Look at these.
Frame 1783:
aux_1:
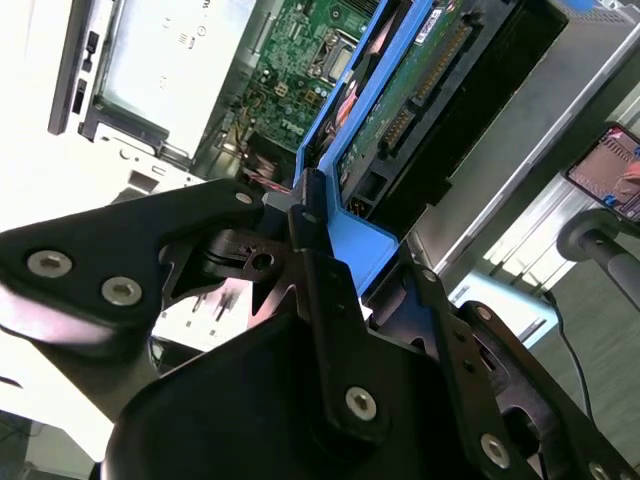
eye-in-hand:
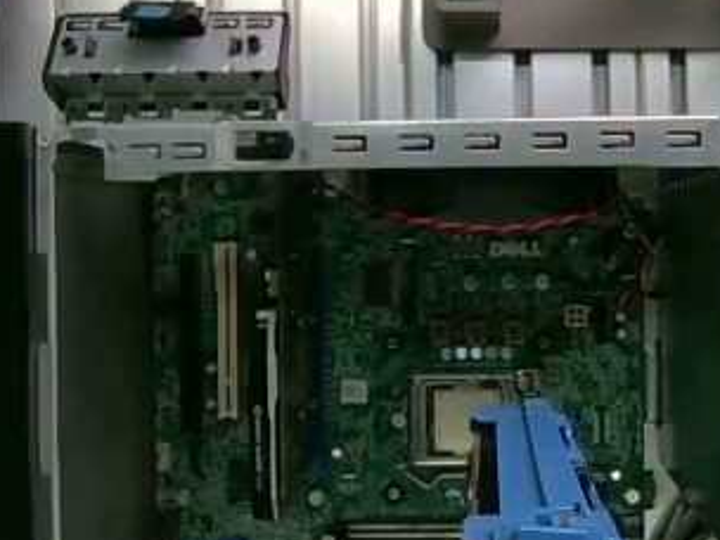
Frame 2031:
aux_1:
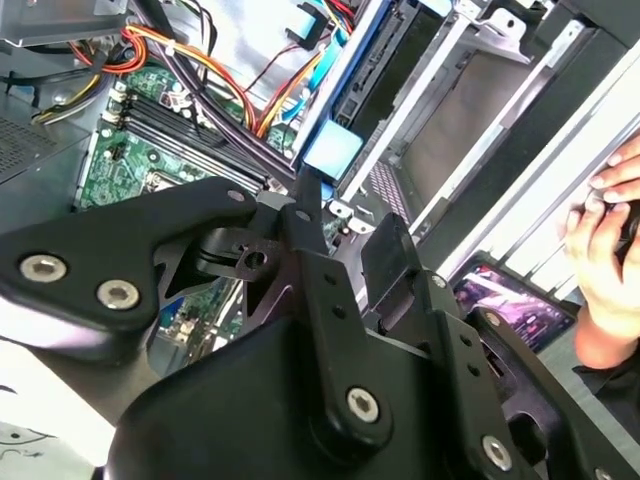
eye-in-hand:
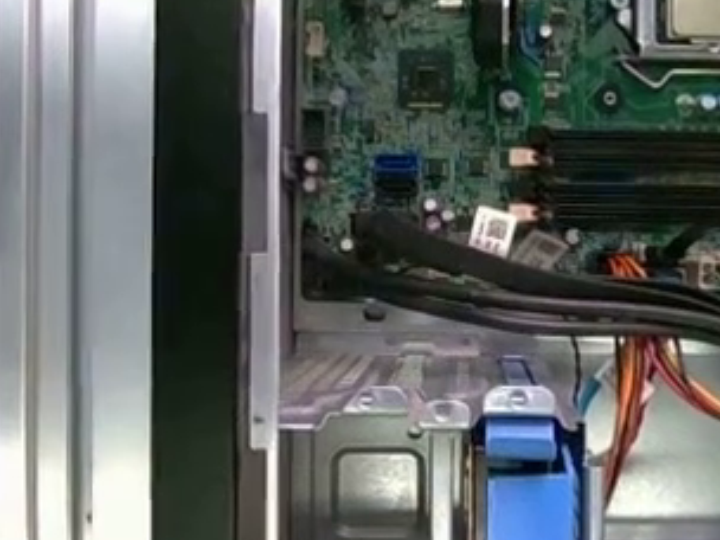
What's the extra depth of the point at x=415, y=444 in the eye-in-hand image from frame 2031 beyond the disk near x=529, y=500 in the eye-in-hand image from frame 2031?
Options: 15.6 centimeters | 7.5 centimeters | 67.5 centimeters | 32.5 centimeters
15.6 centimeters
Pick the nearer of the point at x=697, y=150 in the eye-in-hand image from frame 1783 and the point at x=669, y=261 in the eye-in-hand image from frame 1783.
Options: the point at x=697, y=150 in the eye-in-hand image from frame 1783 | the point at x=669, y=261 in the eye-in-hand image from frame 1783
the point at x=697, y=150 in the eye-in-hand image from frame 1783
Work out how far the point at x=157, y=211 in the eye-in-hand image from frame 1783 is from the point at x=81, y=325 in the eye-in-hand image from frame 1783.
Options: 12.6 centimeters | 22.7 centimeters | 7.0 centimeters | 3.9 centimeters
12.6 centimeters
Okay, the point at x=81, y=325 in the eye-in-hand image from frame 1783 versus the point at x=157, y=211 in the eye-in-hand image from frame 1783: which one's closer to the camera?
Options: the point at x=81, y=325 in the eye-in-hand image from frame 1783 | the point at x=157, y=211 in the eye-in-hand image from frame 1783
the point at x=81, y=325 in the eye-in-hand image from frame 1783
